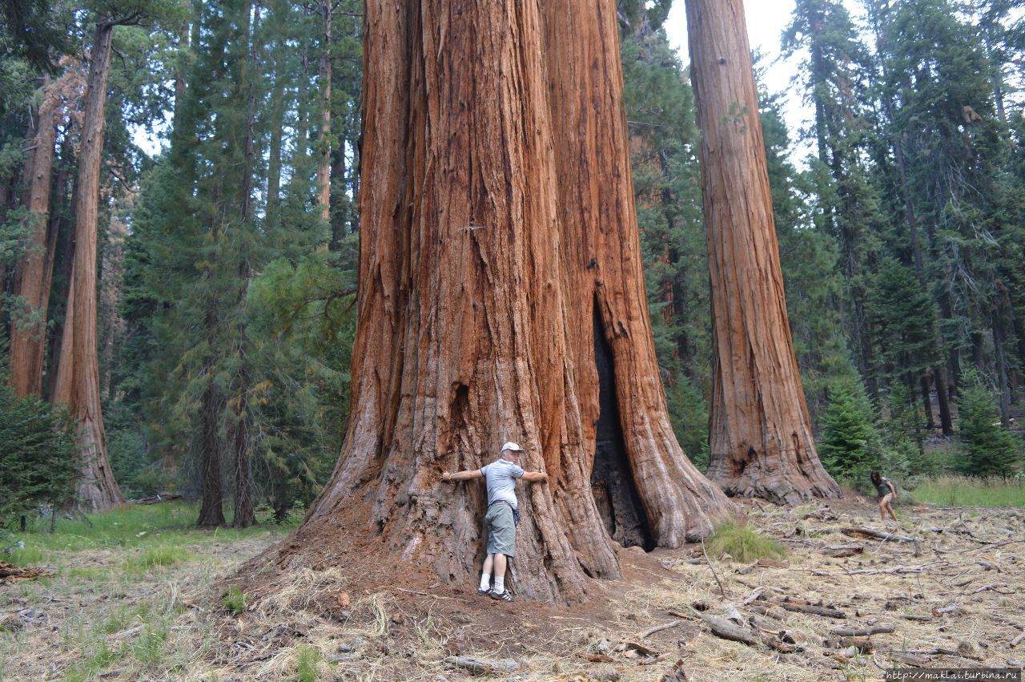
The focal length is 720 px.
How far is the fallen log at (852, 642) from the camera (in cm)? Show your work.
Endpoints: (822, 643), (873, 647)
Physical size ≈ 31.4 cm
Size in the image = √((873 − 822)² + (647 − 643)²) = 51 px
Distance from the camera = focal length × physical size / size in the image = 720 × 31.4 / 51 = 443.3 cm
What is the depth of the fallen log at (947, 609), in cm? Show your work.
Endpoints: (932, 611), (965, 609)
Physical size ≈ 23.7 cm
Size in the image = √((965 − 932)² + (611 − 609)²) = 33 px
Distance from the camera = focal length × physical size / size in the image = 720 × 23.7 / 33 = 517.1 cm
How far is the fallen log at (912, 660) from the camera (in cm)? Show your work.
Endpoints: (889, 653), (929, 663)
Physical size ≈ 23.5 cm
Size in the image = √((929 − 889)² + (663 − 653)²) = 41 px
Distance from the camera = focal length × physical size / size in the image = 720 × 23.5 / 41 = 412.7 cm
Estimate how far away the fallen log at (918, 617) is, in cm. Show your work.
Endpoints: (900, 617), (932, 618)
Physical size ≈ 22.8 cm
Size in the image = √((932 − 900)² + (618 − 617)²) = 32 px
Distance from the camera = focal length × physical size / size in the image = 720 × 22.8 / 32 = 513.0 cm
